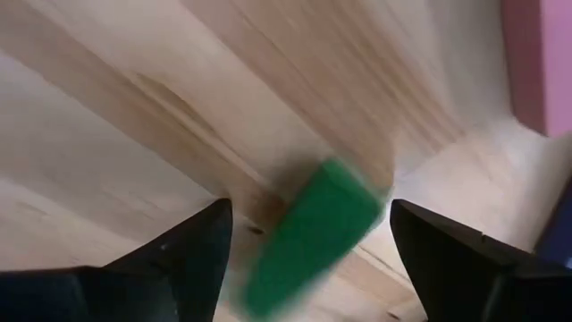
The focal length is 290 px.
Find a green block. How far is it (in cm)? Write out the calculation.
Location: (307, 237)
Endpoints: (278, 224), (330, 268)
Span in the image = √((330 − 278)² + (268 − 224)²) = 68 px
Real span ≈ 2.9 cm
Depth = focal length × real span / span in the image = 290 × 2.9 / 68 = 12.4 cm
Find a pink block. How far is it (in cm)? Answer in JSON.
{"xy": [541, 62], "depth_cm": 7.6}
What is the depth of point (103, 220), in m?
0.112
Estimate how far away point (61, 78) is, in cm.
8.4
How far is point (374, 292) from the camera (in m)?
0.148
